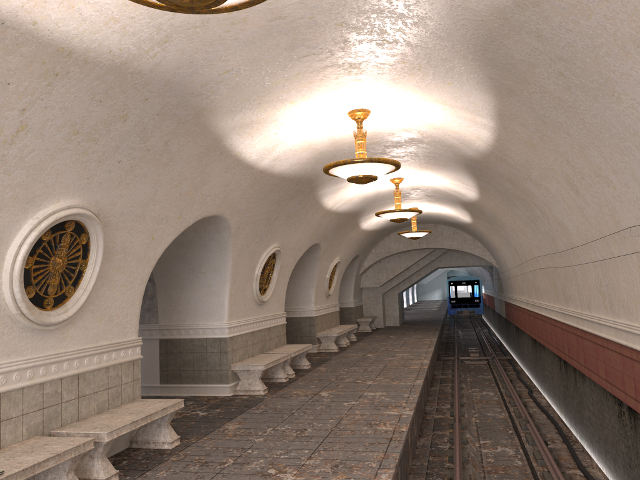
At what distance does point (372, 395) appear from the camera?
880 centimetres

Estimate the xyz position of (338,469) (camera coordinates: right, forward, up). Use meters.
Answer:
(0.18, 5.31, -2.20)

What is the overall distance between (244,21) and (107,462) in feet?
13.8

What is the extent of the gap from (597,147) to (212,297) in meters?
6.59

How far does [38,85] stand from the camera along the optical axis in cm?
405

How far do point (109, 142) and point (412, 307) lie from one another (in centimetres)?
3874

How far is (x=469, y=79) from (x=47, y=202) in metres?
4.08

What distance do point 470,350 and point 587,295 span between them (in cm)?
1370

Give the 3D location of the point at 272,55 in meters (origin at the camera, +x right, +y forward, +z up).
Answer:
(-0.45, 5.26, 1.75)

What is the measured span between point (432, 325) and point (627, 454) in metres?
16.5

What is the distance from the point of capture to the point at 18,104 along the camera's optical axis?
4038 millimetres

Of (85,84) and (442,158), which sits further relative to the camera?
(442,158)

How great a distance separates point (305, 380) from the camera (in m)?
10.6

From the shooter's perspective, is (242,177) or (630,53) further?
(242,177)

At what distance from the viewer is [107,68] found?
14.4 ft

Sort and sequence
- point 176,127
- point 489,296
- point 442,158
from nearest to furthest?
point 176,127 < point 442,158 < point 489,296

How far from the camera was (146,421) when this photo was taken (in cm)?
574

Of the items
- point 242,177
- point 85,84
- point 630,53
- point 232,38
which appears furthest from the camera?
point 242,177

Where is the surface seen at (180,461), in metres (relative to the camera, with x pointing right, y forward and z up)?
(-1.45, 5.78, -2.31)

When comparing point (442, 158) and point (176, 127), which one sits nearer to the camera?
point (176, 127)

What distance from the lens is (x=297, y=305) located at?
1534 cm

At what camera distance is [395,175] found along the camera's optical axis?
11534mm

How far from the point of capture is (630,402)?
6.09m
